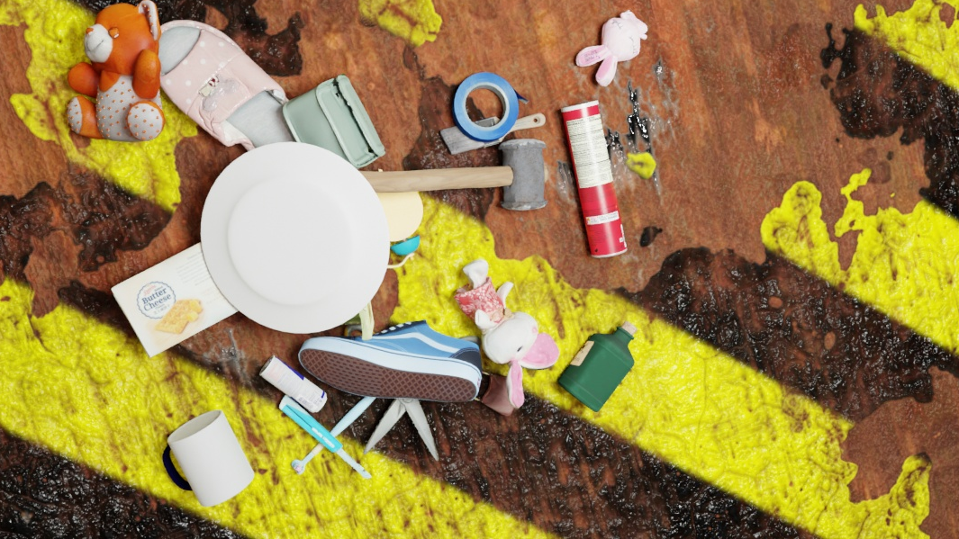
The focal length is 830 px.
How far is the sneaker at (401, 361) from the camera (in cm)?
110.9
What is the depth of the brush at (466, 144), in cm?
115.2
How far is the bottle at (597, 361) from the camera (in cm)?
117.3
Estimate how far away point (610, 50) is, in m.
1.13
